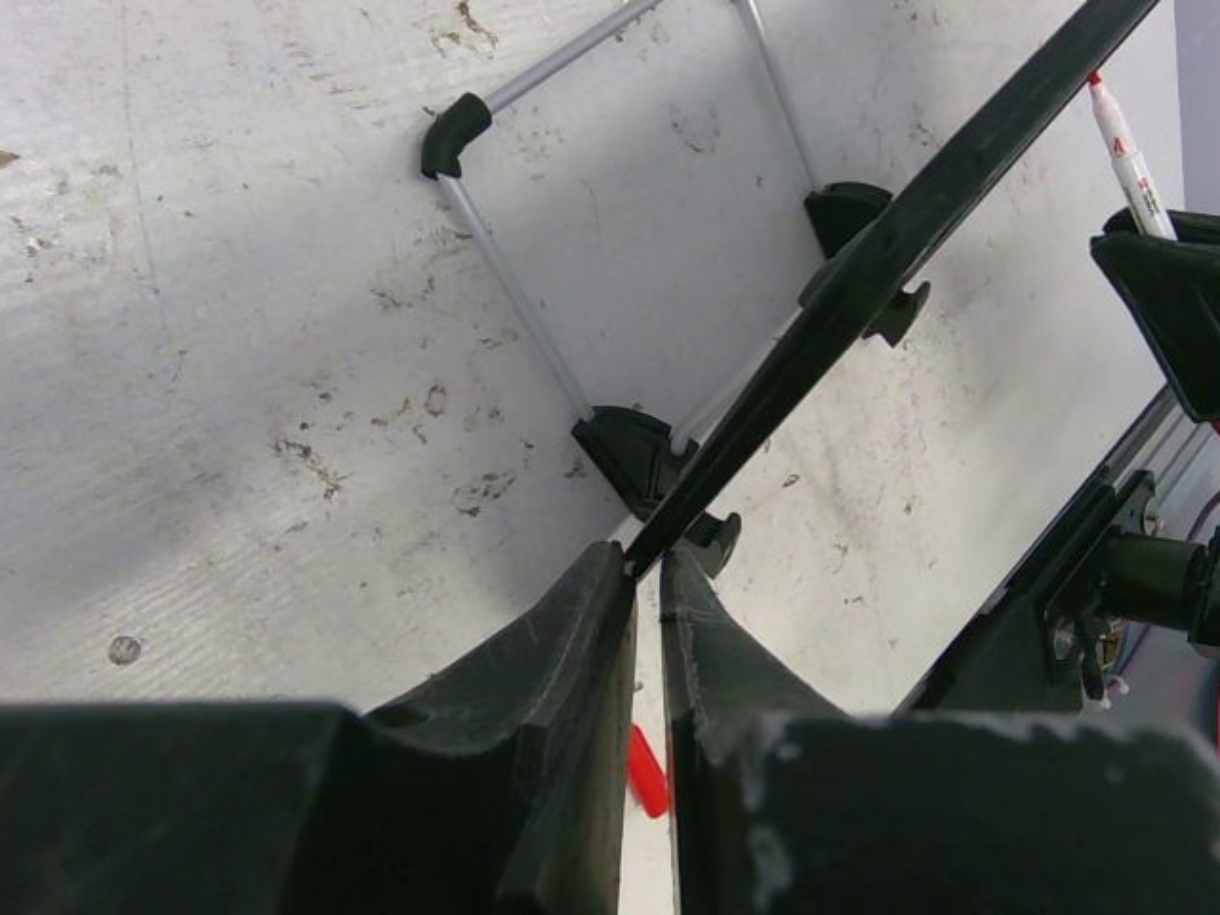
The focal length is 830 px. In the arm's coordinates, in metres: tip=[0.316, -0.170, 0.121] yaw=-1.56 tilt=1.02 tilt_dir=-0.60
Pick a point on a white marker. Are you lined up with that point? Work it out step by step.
White marker: pixel (1131, 172)
Spot straight below the gripper: (382, 493)
Offset right in the image: about 0.234 m
Offset up in the image: about 0.107 m
Image right, in the arm's axes = (cos(yaw), sin(yaw)) = (cos(-1.56), sin(-1.56)) = (0.011, -1.000)
Image up, in the arm's axes = (-sin(yaw), cos(yaw)) = (1.000, 0.011)
Move = offset right * image right + offset up * image up = 0.234 * (0.011, -1.000) + 0.107 * (1.000, 0.011) = (0.110, -0.233) m
Goal = tip + move = (0.316, -0.170) + (0.110, -0.233) = (0.426, -0.403) m
Length of the move = sqrt(0.110^2 + (-0.233)^2) = 0.258 m
Lined up (within 0.02 m)? 0.258 >= 0.02, so no
